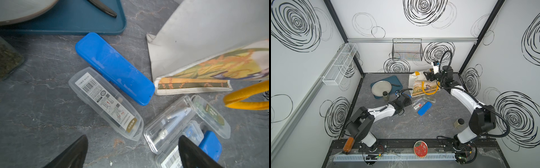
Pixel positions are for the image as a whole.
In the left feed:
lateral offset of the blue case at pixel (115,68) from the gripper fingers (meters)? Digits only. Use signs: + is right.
-0.034
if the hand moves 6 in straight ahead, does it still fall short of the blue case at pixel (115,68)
no
